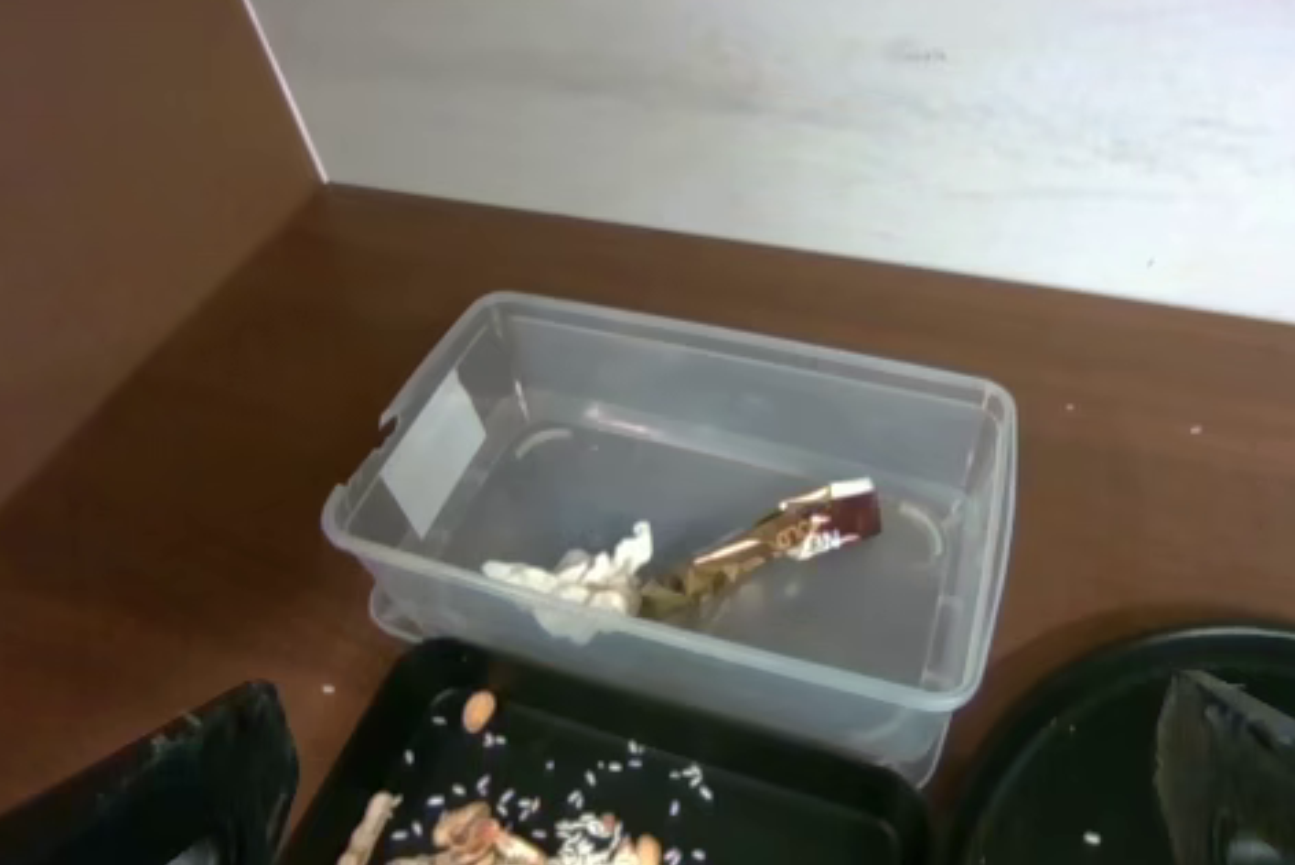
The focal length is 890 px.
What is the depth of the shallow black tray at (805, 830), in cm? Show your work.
Physical span: about 26.1 cm
Edges: (333, 770), (890, 772)
Apparent span = sqrt((890 - 333)^2 + (772 - 770)^2) = 557 px
Distance = focal length * physical span / apparent span = 890 * 26.1 / 557 = 41.7 cm
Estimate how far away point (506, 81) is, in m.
0.68
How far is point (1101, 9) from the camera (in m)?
0.52
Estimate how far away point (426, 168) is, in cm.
76.7
